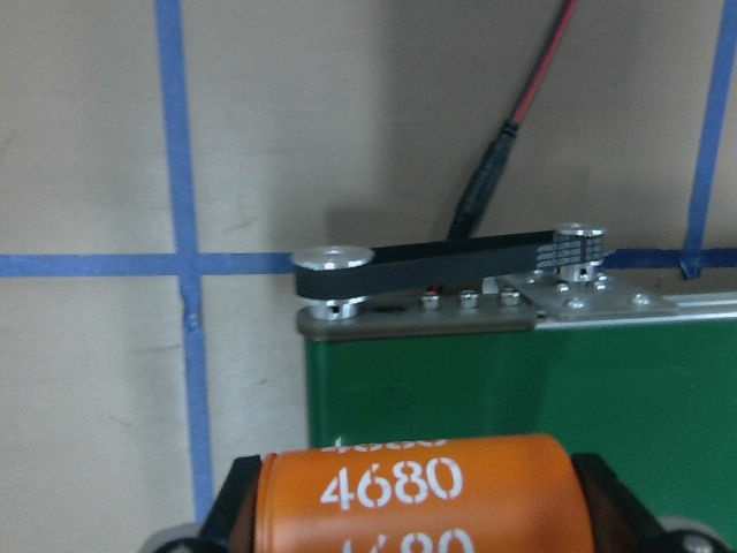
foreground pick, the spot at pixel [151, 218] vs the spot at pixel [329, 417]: the spot at pixel [329, 417]
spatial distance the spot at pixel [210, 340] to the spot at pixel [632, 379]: 7.1 in
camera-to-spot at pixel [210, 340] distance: 9.9 in
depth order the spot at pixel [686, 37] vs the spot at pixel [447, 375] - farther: the spot at pixel [686, 37]
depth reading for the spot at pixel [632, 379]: 7.7 in
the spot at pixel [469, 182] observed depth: 9.5 in
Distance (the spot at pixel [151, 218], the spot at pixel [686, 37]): 9.8 in
